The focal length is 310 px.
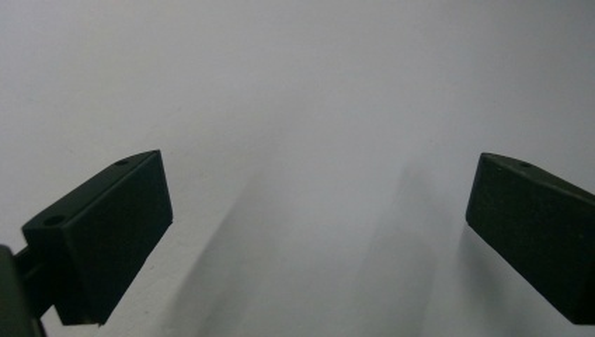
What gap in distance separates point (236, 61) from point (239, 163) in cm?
6.6

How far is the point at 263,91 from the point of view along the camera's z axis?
0.507 feet

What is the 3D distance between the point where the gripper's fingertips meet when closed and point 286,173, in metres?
0.024

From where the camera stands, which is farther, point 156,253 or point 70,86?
point 70,86

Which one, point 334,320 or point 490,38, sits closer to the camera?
point 334,320

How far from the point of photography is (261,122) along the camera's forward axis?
145mm

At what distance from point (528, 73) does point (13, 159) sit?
0.830ft

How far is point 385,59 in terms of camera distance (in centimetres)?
15.9

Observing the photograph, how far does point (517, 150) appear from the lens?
0.127 m

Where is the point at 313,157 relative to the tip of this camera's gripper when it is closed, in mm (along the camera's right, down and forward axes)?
(-3, -7, 22)

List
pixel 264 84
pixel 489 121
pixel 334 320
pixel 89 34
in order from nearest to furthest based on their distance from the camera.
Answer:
pixel 334 320
pixel 489 121
pixel 264 84
pixel 89 34

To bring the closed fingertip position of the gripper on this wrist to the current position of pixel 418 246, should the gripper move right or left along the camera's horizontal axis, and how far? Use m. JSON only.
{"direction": "right", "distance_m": 0.035}

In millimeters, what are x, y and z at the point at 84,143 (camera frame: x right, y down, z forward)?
(-104, -12, 147)

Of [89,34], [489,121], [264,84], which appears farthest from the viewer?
[89,34]

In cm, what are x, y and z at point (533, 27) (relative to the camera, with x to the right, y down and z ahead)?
(12.7, -7.6, 16.3)

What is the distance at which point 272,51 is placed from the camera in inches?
6.65

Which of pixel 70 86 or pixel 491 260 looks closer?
pixel 491 260

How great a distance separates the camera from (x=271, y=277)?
111 mm

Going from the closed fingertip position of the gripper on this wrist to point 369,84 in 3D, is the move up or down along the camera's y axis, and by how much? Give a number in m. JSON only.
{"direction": "up", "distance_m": 0.044}

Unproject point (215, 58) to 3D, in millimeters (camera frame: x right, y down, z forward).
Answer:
(-46, -62, 170)

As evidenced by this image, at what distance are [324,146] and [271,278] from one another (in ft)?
0.196

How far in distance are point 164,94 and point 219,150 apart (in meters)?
0.050

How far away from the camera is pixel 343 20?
6.97 inches

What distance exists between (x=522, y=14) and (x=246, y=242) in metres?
0.192

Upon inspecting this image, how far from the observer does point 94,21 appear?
7.71 inches

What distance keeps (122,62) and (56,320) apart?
0.140 m

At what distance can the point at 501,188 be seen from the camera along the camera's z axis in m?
0.065
